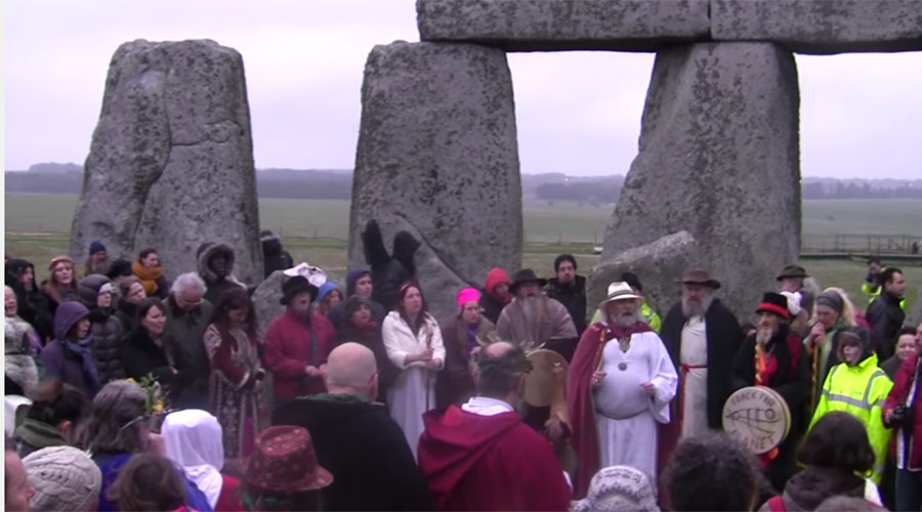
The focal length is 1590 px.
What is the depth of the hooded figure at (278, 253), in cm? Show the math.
Edges: (264, 229), (270, 275)
Real size ~ 35.4 cm
Apparent size = sqrt((270 - 264)**2 + (275 - 229)**2) = 46 px
Distance = focal length * real size / apparent size = 1590 * 35.4 / 46 = 1223.6 cm
